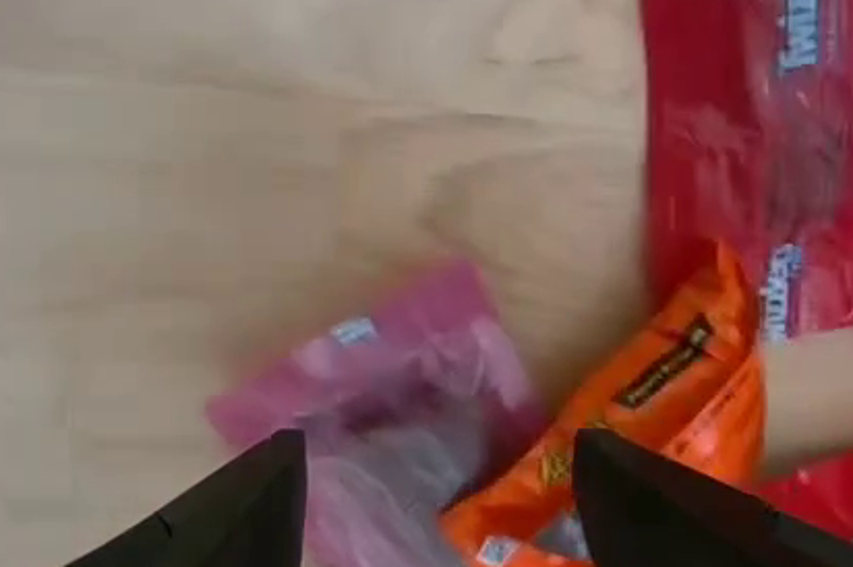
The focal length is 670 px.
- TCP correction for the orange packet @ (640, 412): 3.9 centimetres to the right and 0.1 centimetres up
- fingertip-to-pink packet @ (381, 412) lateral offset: 0.9 centimetres to the left
